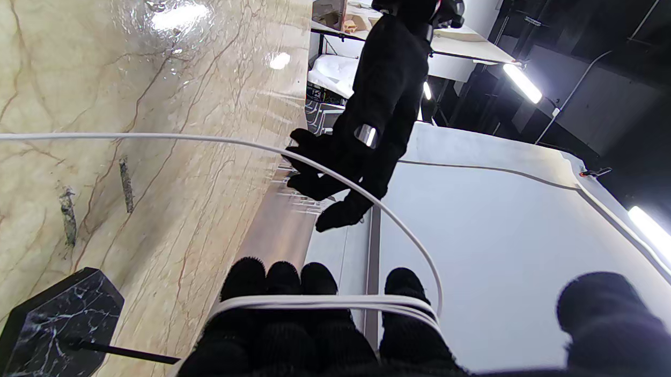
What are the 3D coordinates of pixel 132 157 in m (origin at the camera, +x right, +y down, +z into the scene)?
(-0.170, -0.026, 0.243)

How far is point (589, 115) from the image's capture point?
2786mm

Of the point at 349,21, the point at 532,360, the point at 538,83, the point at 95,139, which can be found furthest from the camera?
the point at 538,83

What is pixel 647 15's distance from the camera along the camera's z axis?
265.3 cm

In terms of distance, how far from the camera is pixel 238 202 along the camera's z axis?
1.744 feet

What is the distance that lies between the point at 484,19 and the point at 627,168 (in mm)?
3002

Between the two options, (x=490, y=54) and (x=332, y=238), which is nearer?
(x=332, y=238)

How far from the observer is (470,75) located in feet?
15.993

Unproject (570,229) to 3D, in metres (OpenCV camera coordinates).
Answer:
(0.756, 0.131, 0.938)

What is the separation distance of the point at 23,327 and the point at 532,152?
1.585 metres

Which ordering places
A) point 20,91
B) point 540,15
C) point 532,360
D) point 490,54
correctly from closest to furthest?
1. point 20,91
2. point 532,360
3. point 490,54
4. point 540,15

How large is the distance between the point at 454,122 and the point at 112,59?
559.1 centimetres

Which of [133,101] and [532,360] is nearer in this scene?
[133,101]

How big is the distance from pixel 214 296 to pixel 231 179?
20.5 cm

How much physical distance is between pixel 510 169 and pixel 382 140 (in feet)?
3.813

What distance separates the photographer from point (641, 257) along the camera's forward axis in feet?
2.869

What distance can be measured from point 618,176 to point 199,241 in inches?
130.07

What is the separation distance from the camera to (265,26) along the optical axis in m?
0.499

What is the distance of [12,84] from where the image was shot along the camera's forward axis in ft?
0.476

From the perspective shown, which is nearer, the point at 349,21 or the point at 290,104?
the point at 290,104

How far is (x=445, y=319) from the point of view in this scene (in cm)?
63.8

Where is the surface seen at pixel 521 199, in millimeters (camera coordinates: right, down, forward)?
(651, 38, 1026)

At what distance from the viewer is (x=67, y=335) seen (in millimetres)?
191
